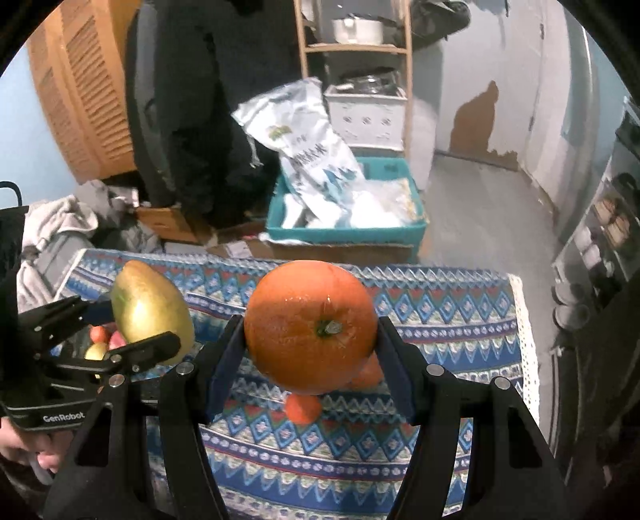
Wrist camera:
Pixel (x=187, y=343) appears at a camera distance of fifteen centimetres.
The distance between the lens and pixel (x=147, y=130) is forty-nine centimetres.
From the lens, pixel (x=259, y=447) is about twenty-five centimetres away.
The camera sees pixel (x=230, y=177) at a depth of sixty-six centimetres.
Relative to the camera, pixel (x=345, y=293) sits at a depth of ten centimetres.
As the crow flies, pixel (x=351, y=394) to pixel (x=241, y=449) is seventeen centimetres.
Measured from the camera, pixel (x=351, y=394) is thirty centimetres away.
